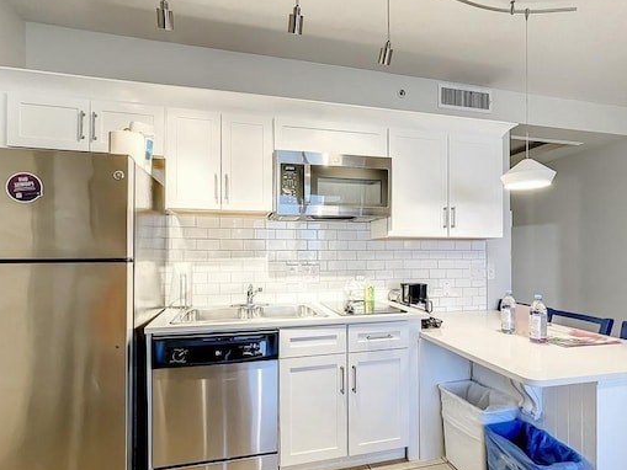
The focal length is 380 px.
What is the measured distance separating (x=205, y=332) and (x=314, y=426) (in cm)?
85

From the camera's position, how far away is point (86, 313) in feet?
5.77

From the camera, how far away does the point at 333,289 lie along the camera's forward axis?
2.87m

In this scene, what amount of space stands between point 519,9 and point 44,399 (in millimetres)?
3216

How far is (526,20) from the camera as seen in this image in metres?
2.30

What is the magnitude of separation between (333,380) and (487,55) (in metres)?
2.53

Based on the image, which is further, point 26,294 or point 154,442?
point 154,442

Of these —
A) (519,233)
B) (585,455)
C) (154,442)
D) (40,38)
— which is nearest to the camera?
(585,455)

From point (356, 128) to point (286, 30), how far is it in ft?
2.54

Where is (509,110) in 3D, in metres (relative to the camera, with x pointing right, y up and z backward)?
(1.74, 1.10, -3.27)

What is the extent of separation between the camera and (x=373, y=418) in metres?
2.28

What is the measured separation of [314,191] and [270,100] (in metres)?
0.62

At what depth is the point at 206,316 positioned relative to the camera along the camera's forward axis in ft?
8.57

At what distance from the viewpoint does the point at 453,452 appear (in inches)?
88.5

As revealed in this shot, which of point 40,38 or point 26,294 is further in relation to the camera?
point 40,38

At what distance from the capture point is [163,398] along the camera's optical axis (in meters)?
2.02

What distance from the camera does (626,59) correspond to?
8.96 ft

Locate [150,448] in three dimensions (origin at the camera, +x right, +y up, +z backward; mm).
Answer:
(-848, -1122, -2012)

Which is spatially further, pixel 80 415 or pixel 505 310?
pixel 505 310

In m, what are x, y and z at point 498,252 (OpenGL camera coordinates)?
(1.57, -0.15, -3.13)

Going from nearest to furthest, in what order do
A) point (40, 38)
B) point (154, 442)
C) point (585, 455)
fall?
point (585, 455) → point (154, 442) → point (40, 38)

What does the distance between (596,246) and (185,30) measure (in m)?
4.54

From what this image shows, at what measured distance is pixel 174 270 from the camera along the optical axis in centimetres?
262
